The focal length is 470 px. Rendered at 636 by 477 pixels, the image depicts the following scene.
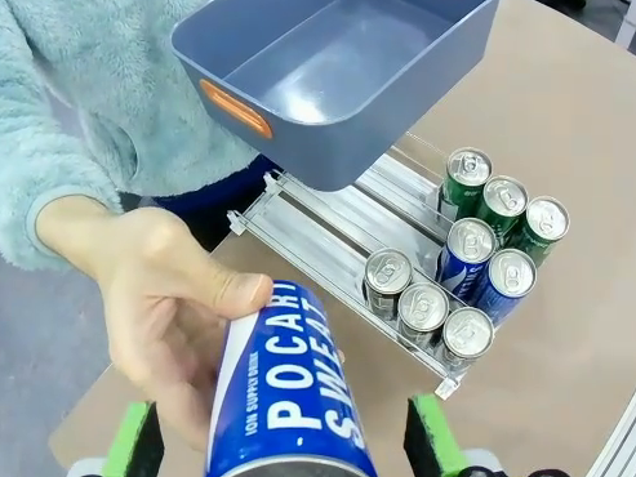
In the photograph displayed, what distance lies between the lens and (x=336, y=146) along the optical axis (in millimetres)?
322

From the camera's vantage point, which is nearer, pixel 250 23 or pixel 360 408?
pixel 250 23

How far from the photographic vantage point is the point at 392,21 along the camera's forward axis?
0.467 meters

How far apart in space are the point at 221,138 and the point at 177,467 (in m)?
0.444

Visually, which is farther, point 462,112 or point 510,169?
point 462,112

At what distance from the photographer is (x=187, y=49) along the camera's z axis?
0.387m

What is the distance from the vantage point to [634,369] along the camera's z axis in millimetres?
508

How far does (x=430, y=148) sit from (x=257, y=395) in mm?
610

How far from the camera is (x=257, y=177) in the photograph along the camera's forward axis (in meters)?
0.769

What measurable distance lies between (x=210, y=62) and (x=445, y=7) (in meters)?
0.253

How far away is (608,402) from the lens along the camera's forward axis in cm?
49.8

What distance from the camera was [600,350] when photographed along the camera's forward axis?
0.528 meters

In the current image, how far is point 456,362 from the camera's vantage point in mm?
474

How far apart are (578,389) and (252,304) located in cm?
51.6

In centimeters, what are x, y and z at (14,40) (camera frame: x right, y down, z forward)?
(-29.3, -20.1, 36.0)

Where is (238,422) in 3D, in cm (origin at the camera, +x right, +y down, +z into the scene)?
(-2.1, 5.0, 11.8)

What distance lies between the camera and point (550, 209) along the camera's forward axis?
0.469 meters

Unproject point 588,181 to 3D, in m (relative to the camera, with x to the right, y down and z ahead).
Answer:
(0.416, -0.092, 0.628)

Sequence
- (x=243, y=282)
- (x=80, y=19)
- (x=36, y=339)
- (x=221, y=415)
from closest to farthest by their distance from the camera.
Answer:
(x=221, y=415), (x=243, y=282), (x=80, y=19), (x=36, y=339)

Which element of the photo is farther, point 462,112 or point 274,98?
point 462,112

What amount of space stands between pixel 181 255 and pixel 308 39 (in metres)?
0.342

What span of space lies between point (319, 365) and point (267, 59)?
385mm

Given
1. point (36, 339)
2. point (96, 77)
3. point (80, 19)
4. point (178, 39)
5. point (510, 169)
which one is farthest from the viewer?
point (36, 339)
